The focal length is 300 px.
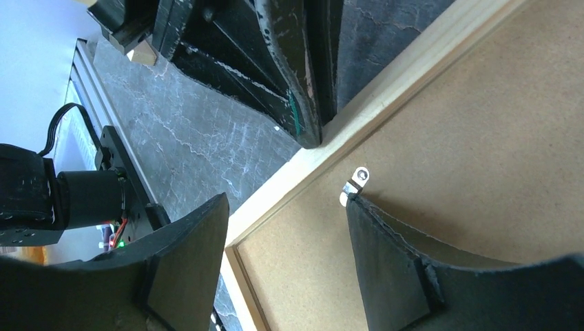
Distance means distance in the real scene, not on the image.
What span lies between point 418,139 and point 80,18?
0.573 m

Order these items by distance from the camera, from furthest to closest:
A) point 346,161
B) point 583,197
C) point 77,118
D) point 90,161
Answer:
point 77,118 → point 90,161 → point 346,161 → point 583,197

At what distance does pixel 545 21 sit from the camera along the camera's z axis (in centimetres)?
10.4

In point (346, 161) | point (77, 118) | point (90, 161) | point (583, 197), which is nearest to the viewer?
point (583, 197)

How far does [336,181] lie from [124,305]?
120mm

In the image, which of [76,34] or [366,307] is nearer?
[366,307]

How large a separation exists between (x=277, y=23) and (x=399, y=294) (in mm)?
82

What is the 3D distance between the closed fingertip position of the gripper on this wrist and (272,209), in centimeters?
3.7

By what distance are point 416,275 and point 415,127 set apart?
0.271ft

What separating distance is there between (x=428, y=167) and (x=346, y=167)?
1.63 inches

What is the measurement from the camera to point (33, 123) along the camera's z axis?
53.8 cm

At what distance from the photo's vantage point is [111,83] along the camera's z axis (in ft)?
1.304

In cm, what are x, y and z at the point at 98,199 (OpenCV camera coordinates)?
(-20.4, 3.5, 31.4)

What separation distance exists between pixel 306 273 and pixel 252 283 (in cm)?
5.0

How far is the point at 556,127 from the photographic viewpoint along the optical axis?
0.337 feet

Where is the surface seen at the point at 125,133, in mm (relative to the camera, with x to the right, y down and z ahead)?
(-206, -41, 370)

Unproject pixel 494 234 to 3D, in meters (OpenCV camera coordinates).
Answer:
(0.079, 0.026, 0.115)

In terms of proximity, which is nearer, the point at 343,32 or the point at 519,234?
the point at 519,234

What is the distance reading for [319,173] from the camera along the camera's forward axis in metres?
0.167

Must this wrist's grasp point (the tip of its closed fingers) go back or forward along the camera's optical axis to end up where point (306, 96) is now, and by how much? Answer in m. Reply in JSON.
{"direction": "back", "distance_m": 0.031}

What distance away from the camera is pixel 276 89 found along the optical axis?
125 mm

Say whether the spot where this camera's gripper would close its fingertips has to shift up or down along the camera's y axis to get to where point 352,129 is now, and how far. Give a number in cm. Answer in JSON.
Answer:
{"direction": "up", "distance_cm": 3.5}

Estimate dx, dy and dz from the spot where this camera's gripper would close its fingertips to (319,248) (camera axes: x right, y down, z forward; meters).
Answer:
(0.018, 0.030, 0.019)

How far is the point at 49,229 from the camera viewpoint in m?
0.274

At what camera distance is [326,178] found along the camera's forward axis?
165 mm

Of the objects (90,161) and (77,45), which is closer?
(90,161)

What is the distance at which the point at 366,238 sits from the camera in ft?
0.370
